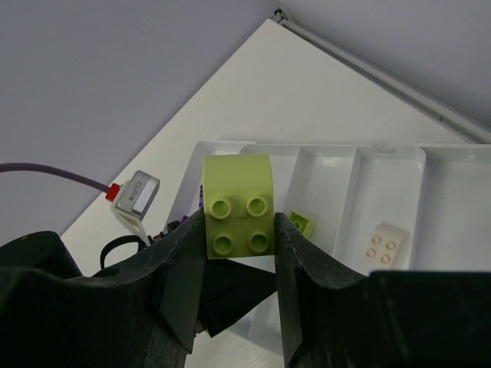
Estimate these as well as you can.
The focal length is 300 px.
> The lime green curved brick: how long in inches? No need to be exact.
2in
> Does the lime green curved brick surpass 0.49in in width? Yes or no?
yes
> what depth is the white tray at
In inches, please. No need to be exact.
13in
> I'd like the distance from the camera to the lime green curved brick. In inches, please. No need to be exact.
5in
